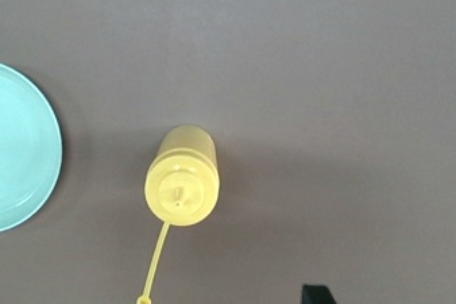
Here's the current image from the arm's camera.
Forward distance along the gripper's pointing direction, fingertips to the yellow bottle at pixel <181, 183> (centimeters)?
~26.1 cm
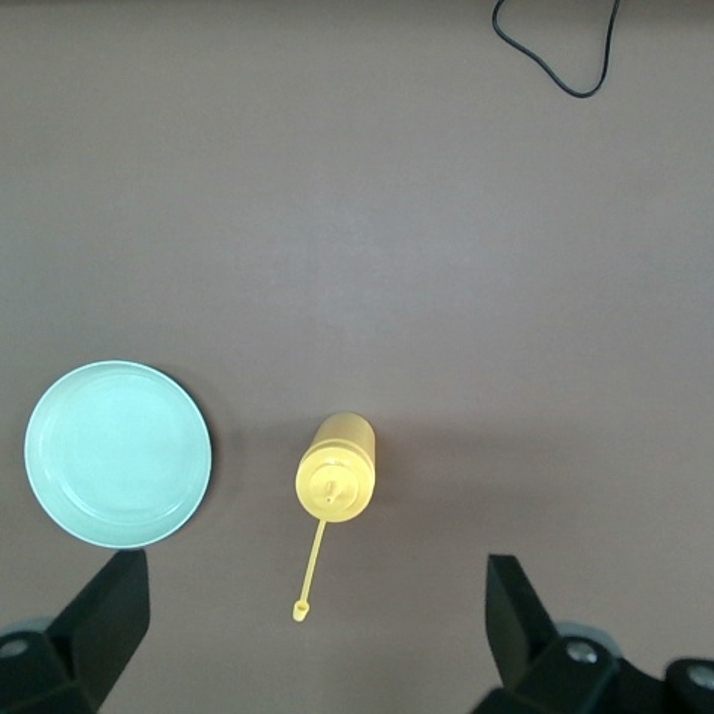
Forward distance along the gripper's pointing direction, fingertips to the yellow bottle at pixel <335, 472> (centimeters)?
~27.7 cm
